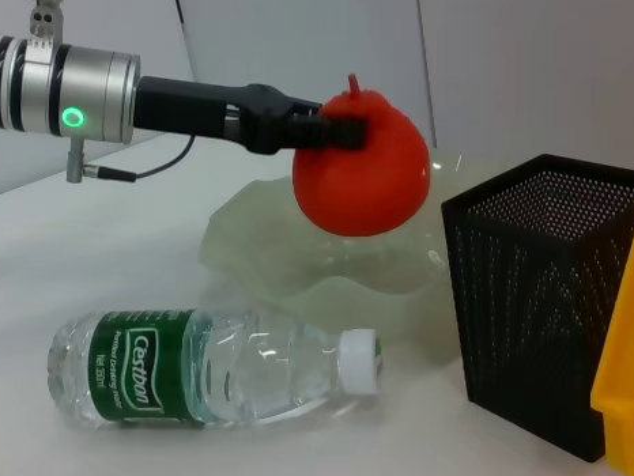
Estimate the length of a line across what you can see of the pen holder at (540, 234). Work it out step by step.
True span ≈ 12.9 cm
Edges: (505, 418), (558, 158)
Apparent span = √((558 − 505)² + (418 − 158)²) = 265 px
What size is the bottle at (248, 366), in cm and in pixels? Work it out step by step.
True span ≈ 17.9 cm
Edges: (48, 368), (380, 365)
Apparent span = √((380 − 48)² + (368 − 365)²) = 332 px
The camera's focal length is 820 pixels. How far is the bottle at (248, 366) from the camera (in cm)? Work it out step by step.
Distance from the camera = focal length × true span / apparent span = 820 × 17.9 / 332 = 44.2 cm
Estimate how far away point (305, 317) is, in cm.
50.8
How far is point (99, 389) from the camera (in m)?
0.439
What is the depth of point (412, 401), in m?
0.431
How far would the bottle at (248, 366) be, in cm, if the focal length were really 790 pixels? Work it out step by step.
Distance from the camera = focal length × true span / apparent span = 790 × 17.9 / 332 = 42.6 cm
